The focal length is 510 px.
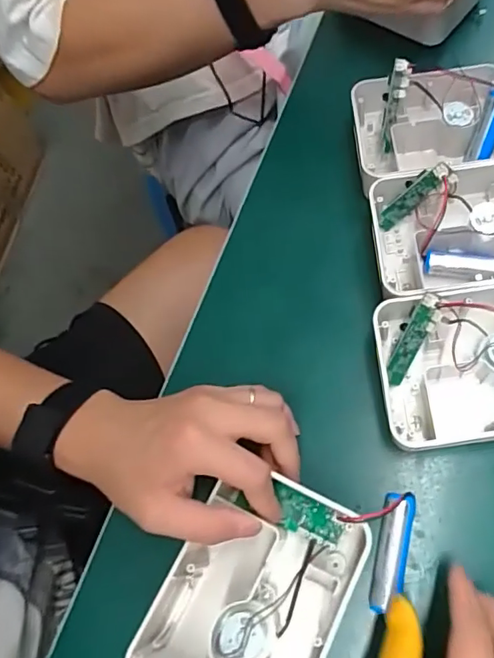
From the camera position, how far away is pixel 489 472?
1.055ft

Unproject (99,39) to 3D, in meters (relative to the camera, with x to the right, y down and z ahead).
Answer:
(-0.109, -0.226, 0.406)

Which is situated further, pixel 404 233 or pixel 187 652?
pixel 404 233

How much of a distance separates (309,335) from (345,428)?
7.6 centimetres

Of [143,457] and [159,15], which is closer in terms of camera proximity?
[143,457]

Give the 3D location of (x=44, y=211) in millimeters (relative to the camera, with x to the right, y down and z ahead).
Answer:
(-480, -300, 1356)

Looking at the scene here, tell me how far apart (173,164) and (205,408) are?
44.0 centimetres

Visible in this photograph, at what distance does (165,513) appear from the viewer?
31.2cm

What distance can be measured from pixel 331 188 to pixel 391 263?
0.096 meters

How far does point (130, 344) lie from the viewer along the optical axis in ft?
1.924

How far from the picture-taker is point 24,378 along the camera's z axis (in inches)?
14.77

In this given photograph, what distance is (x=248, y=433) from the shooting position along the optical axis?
12.48 inches

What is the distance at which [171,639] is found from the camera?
0.330m

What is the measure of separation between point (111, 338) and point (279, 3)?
0.377m

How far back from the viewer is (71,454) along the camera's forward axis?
343mm

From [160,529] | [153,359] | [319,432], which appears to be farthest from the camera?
[153,359]

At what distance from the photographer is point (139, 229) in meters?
1.302

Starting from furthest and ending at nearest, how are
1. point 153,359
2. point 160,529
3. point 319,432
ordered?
point 153,359, point 319,432, point 160,529

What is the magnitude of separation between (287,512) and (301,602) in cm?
5.1

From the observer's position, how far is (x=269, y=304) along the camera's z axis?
41.2 cm

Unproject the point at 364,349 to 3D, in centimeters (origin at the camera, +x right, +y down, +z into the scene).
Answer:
(9.1, 1.4, 37.5)

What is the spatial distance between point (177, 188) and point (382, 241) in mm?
375
